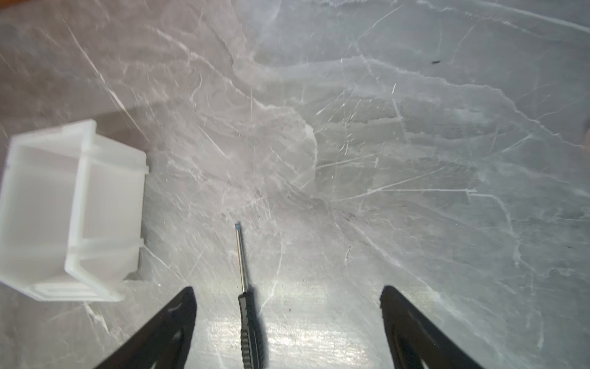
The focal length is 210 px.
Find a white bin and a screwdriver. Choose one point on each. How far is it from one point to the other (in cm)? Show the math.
White bin: pixel (84, 172), depth ≈ 20.6 cm
Screwdriver: pixel (249, 335), depth ≈ 20.9 cm
Offset in the image plane ≈ 22.4 cm
Depth offset = 20.9 − 20.6 = 0.3 cm
Distance = √(offset in the image plane² + depth offset²) = √(22.4² + 0.3²) = 22.4 cm
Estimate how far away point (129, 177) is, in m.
0.259
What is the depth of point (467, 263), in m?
0.191
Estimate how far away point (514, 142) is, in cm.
20.0
